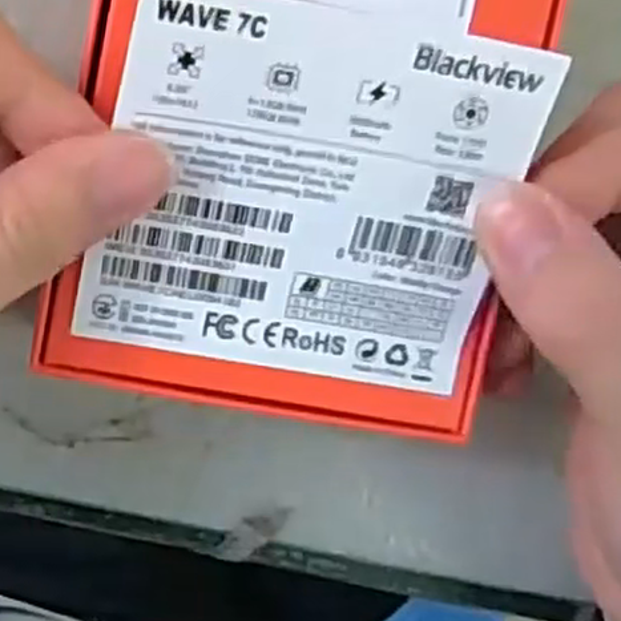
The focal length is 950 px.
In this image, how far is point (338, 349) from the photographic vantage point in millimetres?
194

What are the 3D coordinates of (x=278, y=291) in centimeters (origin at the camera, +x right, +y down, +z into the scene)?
(-0.7, -0.4, 18.7)

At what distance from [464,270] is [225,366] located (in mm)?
51

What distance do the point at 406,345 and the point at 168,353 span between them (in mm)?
48

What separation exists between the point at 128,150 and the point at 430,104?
0.056m

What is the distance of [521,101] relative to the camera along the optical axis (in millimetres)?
180

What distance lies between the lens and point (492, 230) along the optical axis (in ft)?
0.606

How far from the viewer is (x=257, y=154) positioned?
0.574 ft

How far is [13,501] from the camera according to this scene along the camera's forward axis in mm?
240

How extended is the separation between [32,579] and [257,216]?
24.0 centimetres

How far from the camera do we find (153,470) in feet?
0.792

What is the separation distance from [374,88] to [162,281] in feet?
0.174

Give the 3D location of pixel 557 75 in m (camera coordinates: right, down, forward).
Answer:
(0.044, -0.043, 0.179)

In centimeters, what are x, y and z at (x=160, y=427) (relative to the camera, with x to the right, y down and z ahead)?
(-3.9, 3.0, 24.1)

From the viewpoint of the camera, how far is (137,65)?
6.25 inches

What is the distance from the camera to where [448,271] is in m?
0.193

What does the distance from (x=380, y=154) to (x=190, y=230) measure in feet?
0.125

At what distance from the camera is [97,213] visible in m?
0.161
